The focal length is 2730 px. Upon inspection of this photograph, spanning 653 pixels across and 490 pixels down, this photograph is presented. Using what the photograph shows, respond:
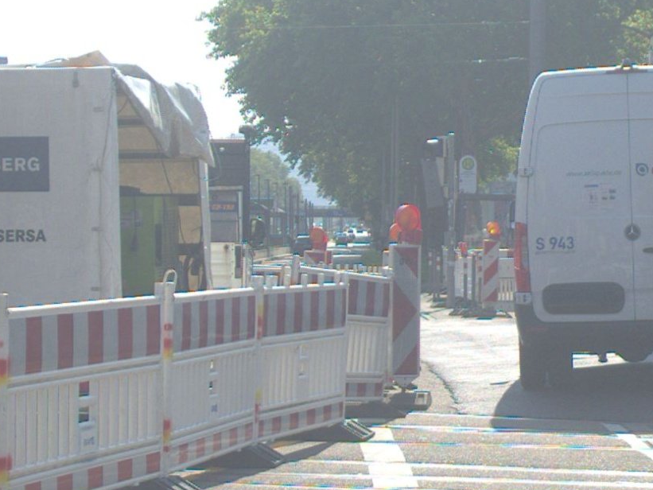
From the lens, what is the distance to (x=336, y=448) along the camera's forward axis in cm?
1751

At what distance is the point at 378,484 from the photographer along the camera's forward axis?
15.1 metres

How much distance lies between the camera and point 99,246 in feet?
57.4

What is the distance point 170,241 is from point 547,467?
15.7 ft

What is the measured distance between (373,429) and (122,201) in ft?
7.43

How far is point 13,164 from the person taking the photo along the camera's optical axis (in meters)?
17.6

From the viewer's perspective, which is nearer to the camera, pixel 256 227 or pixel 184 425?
pixel 184 425

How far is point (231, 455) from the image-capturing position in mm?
14877

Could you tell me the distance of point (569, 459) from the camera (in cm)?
1649

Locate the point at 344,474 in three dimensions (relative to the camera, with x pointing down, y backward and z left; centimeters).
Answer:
(131, -1570, -10)

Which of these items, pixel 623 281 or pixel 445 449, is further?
pixel 623 281

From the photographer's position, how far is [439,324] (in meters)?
21.5

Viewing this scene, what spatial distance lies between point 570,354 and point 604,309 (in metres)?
1.20

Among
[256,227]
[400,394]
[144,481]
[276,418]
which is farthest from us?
[256,227]

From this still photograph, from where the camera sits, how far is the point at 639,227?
71.0ft

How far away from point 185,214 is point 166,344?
6.72 metres

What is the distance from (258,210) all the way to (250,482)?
408 inches

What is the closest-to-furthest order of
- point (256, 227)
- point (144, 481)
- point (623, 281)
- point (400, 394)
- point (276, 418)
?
point (144, 481), point (276, 418), point (400, 394), point (623, 281), point (256, 227)

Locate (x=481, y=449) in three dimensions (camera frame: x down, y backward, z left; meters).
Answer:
(1.30, -17.49, -1.00)

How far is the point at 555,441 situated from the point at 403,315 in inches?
92.6

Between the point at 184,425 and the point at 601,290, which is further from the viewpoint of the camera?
the point at 601,290

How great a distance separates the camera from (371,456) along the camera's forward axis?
55.0ft

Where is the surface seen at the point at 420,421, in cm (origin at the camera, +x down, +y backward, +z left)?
(128, -1987, -68)
